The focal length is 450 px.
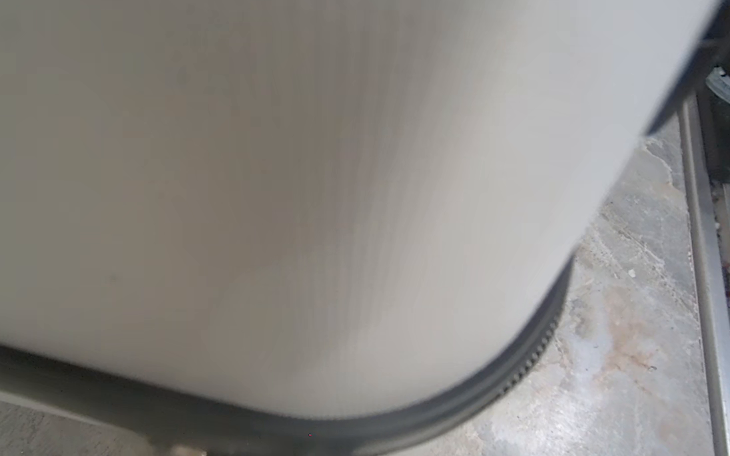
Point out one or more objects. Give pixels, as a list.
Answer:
- black zippers (42, 370)

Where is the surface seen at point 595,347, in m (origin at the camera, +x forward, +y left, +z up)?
(0.255, -0.121, -0.059)

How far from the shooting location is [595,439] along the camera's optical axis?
23.0 cm

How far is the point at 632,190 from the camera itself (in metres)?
0.32

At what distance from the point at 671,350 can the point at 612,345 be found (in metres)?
0.03

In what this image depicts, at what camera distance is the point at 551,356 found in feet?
0.82

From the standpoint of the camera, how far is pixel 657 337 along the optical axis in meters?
0.26

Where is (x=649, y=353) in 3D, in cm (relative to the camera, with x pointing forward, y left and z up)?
(25.6, -14.9, -6.1)

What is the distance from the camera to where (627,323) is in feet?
0.87

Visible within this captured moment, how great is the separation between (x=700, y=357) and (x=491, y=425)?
122 millimetres

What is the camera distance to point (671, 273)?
0.28 meters

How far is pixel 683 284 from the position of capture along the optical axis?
28.1cm

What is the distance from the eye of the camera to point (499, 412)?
0.762 feet
